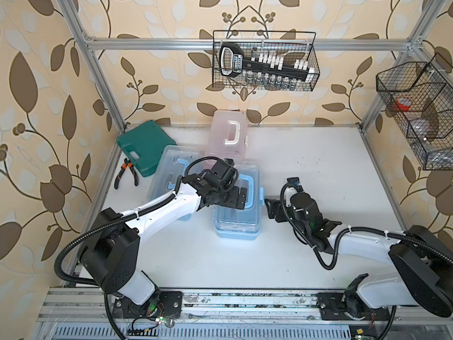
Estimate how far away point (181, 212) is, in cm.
55.7
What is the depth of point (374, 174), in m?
1.057
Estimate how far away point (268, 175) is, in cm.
110.0
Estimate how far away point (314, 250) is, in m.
0.652
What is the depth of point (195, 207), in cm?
58.6
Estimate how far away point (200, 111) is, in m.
1.203
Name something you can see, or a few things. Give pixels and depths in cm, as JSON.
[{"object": "pink toolbox with clear lid", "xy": [228, 136], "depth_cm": 102.3}, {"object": "green plastic tool case", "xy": [148, 140], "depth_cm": 111.2}, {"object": "red tape roll", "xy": [402, 103], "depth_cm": 82.0}]
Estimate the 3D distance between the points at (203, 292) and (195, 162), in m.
0.400
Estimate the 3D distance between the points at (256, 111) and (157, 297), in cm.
84.9
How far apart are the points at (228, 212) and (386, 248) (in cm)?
54.0
